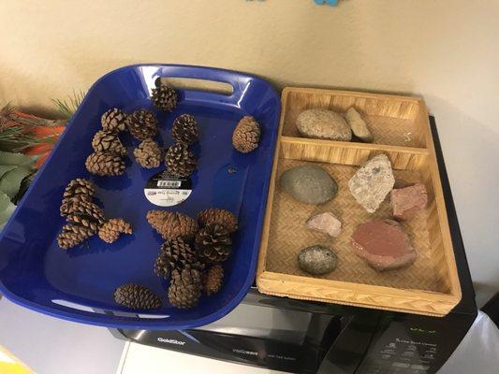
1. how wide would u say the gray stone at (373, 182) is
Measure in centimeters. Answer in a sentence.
In reality, the gray stone at (373, 182) is 5.6 cm wide.
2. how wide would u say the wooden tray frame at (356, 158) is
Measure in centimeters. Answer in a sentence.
In reality, the wooden tray frame at (356, 158) is 25.6 cm wide.
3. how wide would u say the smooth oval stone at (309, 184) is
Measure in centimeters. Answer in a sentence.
In reality, the smooth oval stone at (309, 184) is 5.6 cm wide.
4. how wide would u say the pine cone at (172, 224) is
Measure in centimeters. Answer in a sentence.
In reality, the pine cone at (172, 224) is 4.1 cm wide.
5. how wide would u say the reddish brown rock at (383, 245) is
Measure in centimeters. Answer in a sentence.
In reality, the reddish brown rock at (383, 245) is 6.9 cm wide.
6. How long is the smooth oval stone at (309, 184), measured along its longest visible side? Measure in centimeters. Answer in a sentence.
The overall length of the smooth oval stone at (309, 184) works out to 8.5 cm.
